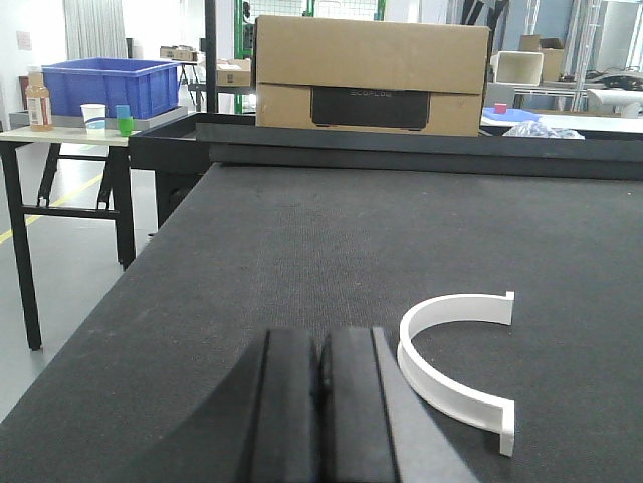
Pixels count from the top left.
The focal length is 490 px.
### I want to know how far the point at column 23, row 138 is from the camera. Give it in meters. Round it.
1.52 meters

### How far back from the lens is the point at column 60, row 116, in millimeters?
1671 millimeters

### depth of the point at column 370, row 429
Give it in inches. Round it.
3 inches

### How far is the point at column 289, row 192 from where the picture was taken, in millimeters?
835 millimeters

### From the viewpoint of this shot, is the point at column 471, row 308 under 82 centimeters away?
yes

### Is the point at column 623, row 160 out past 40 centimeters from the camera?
yes

